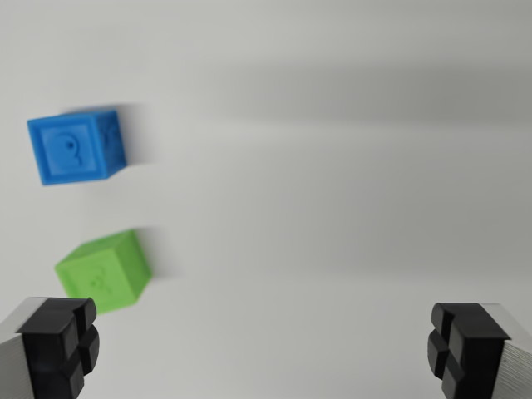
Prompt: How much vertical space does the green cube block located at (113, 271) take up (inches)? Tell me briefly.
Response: The green cube block located at (113, 271) stands 2.0 inches high.

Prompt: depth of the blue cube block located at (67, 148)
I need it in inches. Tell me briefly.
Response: The depth of the blue cube block located at (67, 148) is 13.4 inches.

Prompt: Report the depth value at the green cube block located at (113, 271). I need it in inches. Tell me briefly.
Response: The range from the camera to the green cube block located at (113, 271) is 14.5 inches.

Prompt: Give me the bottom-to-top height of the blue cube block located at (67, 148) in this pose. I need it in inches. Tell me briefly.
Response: In this pose, the height of the blue cube block located at (67, 148) is 2.0 inches.

